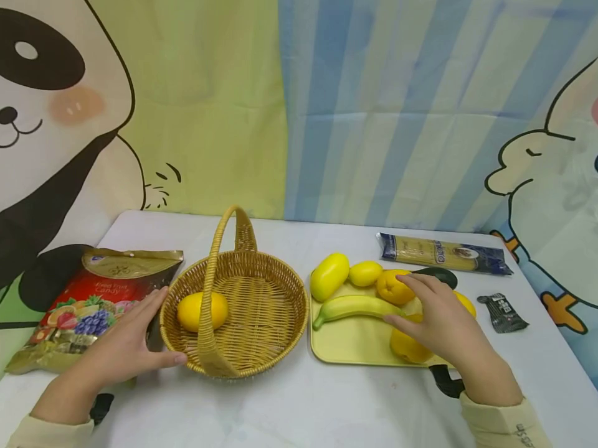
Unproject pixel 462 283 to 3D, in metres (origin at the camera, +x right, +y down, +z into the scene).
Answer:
(0.360, 0.146, 0.660)

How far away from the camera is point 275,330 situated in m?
0.54

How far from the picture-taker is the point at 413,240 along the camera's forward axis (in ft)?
2.38

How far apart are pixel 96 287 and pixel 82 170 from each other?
26.4 cm

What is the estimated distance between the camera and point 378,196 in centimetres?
71.7

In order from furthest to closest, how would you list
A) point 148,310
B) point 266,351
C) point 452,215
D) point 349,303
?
point 452,215, point 349,303, point 266,351, point 148,310

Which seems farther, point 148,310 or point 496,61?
point 496,61

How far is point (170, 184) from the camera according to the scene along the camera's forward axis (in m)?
0.69

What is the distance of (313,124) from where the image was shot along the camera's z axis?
542mm

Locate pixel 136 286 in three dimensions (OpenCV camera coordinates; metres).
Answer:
(-0.319, 0.137, 0.559)

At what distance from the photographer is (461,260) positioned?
0.69 metres

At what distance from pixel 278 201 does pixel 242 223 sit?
0.753 feet

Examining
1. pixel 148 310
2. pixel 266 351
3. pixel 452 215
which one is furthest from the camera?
pixel 452 215

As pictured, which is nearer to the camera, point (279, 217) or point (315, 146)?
point (315, 146)

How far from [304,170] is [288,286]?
270 millimetres

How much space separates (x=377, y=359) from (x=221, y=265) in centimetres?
35.5

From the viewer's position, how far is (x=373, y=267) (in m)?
0.63

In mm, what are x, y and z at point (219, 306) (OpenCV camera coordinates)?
(-141, 162, 509)

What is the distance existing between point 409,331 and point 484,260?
373 millimetres

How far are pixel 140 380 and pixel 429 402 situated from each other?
0.48 m

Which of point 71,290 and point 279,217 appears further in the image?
point 279,217

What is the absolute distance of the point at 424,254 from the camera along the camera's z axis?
27.38 inches

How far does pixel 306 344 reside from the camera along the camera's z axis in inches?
20.95
